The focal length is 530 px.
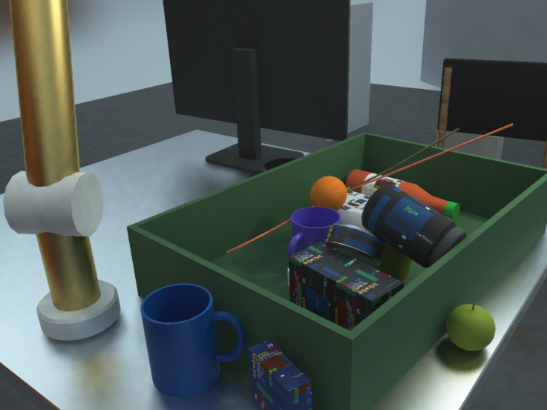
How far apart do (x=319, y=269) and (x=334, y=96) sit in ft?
1.954

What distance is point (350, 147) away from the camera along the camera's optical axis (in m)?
1.128

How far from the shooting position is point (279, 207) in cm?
100.5

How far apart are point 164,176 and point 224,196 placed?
457 mm

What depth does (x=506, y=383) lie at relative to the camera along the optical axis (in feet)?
5.281

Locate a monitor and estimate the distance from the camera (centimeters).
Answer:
(260,64), 127.4 centimeters

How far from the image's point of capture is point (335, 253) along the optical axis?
73.3cm

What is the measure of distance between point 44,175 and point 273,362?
36.3 cm

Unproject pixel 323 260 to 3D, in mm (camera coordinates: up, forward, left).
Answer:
(-75, 716, -68)

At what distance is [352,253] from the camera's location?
736 millimetres

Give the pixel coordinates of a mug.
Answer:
[185, 342]

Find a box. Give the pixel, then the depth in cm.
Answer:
(280, 388), 54.4 cm

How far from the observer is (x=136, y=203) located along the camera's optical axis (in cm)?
115.8

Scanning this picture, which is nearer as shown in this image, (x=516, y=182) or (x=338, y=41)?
(x=516, y=182)

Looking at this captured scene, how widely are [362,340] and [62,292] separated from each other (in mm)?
417

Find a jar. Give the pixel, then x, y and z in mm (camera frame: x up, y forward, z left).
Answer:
[410,225], at (-28, 703, -182)

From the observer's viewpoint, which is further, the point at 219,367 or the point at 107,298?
the point at 107,298

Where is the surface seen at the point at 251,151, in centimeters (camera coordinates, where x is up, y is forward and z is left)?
(13.5, 135.4, 5.6)

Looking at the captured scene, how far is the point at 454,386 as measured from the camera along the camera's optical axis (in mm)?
623

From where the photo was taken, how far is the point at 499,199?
992mm

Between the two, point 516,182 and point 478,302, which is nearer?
point 478,302
